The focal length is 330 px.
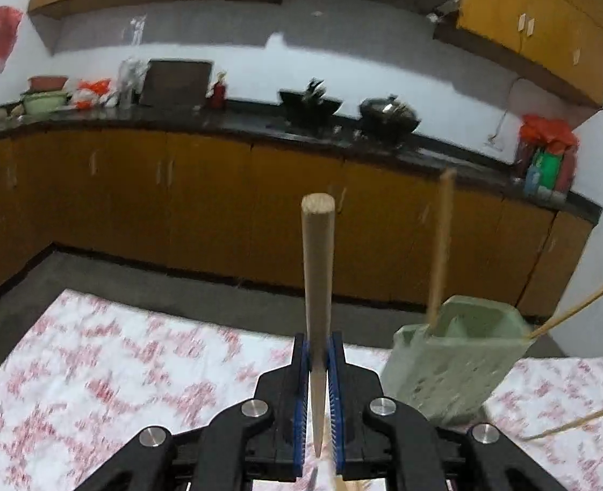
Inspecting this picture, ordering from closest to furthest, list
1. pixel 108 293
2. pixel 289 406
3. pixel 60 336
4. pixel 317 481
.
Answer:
pixel 289 406 → pixel 317 481 → pixel 60 336 → pixel 108 293

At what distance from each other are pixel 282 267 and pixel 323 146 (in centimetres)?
59.2

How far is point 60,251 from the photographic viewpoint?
1.595 m

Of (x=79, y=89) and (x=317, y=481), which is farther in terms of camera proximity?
(x=79, y=89)

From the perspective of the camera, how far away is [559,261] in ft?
4.924

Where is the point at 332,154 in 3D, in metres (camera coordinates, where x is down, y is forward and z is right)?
(-0.380, 1.344, 0.126)

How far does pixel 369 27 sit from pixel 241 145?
107.3cm

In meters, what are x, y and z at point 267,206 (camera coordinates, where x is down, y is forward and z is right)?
(-0.171, 1.442, -0.147)

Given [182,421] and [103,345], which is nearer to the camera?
[182,421]

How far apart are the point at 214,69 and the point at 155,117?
0.550 metres

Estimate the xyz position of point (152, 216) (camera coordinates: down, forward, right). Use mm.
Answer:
(-144, 1469, -712)

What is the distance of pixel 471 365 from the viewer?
26.9 cm

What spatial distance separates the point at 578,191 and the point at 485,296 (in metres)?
1.002

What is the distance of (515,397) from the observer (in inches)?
14.69

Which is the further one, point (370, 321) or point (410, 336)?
point (370, 321)

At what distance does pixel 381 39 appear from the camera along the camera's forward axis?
1607mm

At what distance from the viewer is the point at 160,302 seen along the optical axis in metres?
1.421

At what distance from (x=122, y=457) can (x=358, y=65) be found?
1.978m

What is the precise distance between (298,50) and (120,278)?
155.4cm

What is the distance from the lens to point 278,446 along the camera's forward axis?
0.066 m

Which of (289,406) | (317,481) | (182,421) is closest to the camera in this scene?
(289,406)

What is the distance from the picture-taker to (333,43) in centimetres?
162.9

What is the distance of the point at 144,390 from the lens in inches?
12.07
